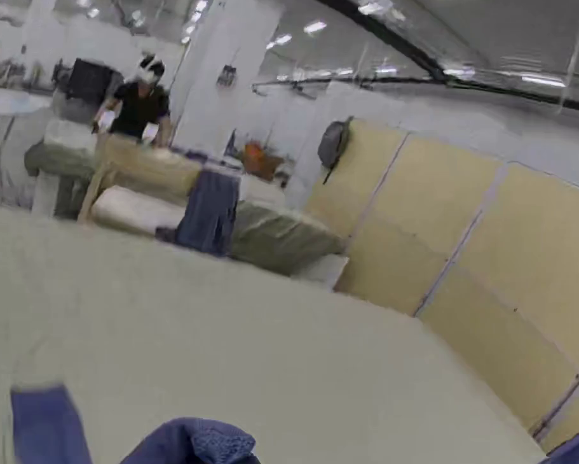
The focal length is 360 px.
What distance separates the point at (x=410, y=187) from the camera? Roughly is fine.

2.5 m

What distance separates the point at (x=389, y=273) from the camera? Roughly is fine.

2.4 m

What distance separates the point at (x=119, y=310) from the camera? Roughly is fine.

0.6 m

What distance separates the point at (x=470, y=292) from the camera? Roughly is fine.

1.8 m

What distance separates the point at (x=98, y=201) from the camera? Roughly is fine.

1.3 m

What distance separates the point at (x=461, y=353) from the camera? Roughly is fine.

1.7 m

